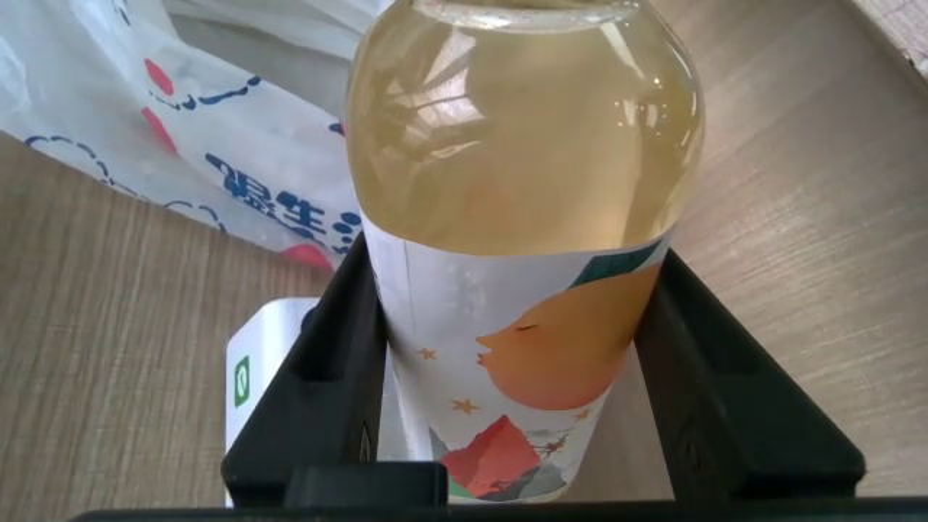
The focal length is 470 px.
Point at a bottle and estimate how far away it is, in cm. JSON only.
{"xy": [527, 99], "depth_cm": 7.2}
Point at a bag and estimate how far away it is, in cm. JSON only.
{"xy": [200, 132], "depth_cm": 19.5}
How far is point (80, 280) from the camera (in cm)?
18.9
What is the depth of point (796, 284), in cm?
36.1
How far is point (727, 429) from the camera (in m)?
0.069
